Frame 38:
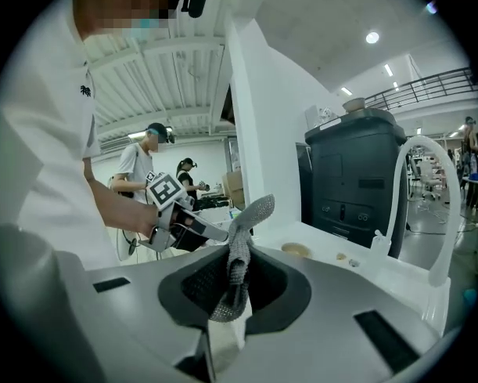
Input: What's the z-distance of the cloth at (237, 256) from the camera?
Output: 3in
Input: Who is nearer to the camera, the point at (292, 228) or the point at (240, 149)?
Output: The point at (292, 228)
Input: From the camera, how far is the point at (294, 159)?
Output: 24in
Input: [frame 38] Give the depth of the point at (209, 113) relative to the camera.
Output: 93in
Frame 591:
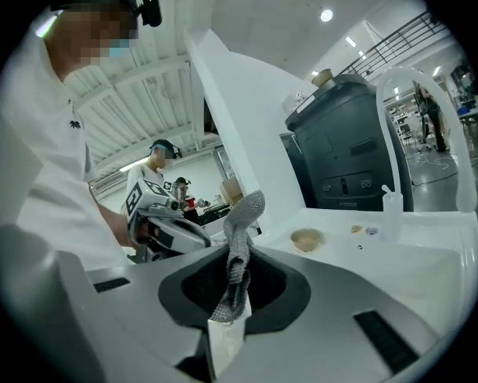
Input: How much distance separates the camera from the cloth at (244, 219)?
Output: 4in
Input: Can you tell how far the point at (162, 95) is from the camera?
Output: 54in
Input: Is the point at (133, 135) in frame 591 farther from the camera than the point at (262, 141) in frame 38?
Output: Yes
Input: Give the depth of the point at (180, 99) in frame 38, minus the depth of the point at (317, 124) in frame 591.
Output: 55in
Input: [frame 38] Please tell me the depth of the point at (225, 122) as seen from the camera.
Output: 112in
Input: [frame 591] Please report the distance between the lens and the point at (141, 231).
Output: 6in
